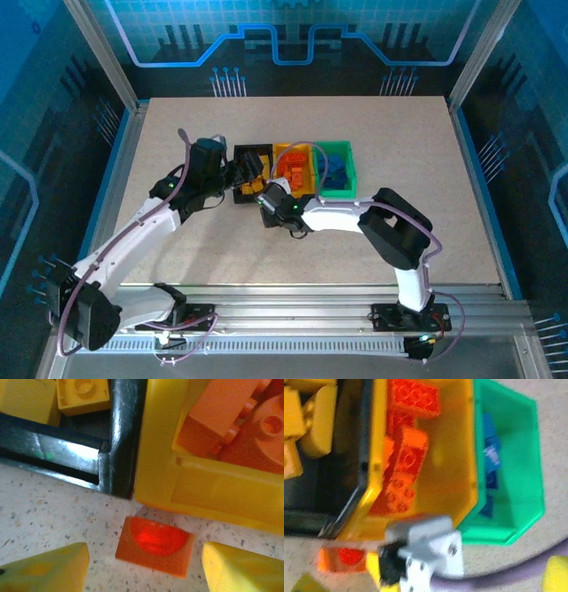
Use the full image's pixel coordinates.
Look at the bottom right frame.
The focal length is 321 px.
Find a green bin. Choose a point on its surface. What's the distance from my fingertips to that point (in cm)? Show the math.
Where the fingertips would meet: pixel (384, 571), depth: about 9.3 cm
Green bin: pixel (519, 462), depth: about 39.6 cm
Ahead = object depth - fingertip depth = 39.6 - 9.3 = 30.3 cm
Right of the fingertips: about 17.3 cm
Down from the fingertips: about -2.3 cm
Total distance = sqrt(ahead^2 + right^2 + down^2) = sqrt(30.3^2 + 17.3^2 + (-2.3)^2) = 35.0 cm
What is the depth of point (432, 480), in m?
0.346
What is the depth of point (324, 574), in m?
0.291
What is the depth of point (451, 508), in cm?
31.8
